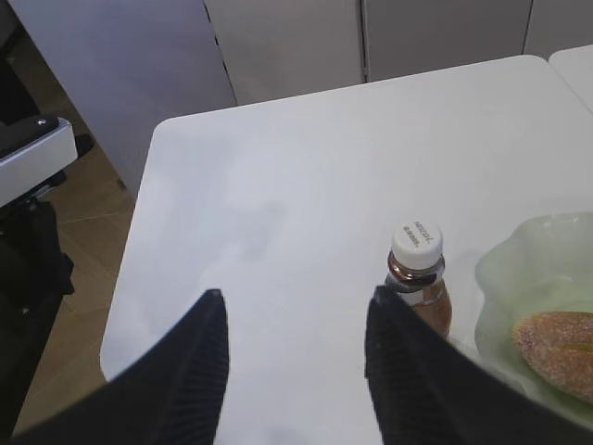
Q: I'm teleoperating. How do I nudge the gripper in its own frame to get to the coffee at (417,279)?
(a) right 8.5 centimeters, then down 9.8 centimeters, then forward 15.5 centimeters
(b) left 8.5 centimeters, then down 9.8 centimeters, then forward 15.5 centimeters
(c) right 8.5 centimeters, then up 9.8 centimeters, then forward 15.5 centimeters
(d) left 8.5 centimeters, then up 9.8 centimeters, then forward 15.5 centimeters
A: (a)
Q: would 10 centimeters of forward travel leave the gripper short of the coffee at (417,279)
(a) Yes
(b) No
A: (a)
